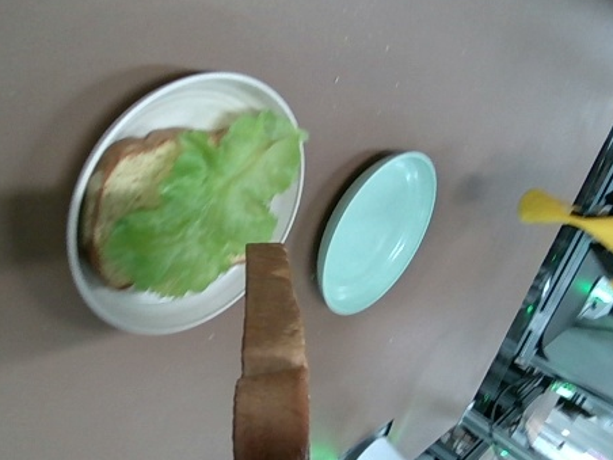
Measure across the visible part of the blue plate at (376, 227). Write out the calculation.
Physical size ≈ 20.1 cm
Opposite edges: (330, 308), (419, 152)
Apparent size = √((419 - 330)² + (308 - 152)²) = 180 px
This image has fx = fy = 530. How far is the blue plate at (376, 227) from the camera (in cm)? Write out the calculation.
Distance = focal length × physical size / apparent size = 530 × 20.1 / 180 = 59.2 cm
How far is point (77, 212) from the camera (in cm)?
31.6
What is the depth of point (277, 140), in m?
0.40
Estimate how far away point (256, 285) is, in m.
0.18
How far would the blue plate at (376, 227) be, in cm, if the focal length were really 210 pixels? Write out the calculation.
Distance = focal length × physical size / apparent size = 210 × 20.1 / 180 = 23.4 cm
